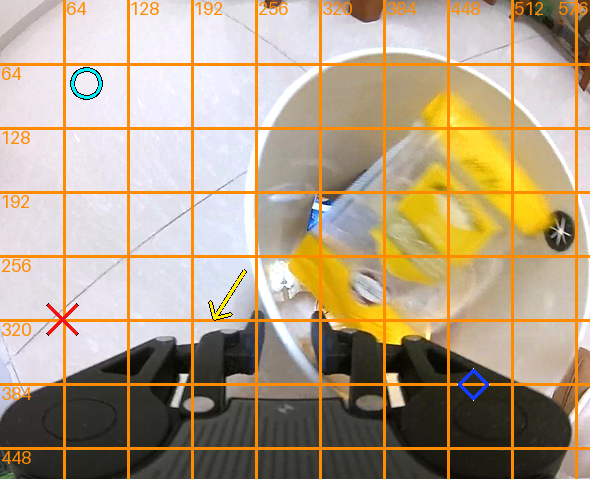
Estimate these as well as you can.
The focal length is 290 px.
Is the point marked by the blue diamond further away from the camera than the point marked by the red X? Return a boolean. False
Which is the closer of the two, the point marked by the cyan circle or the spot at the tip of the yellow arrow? The spot at the tip of the yellow arrow
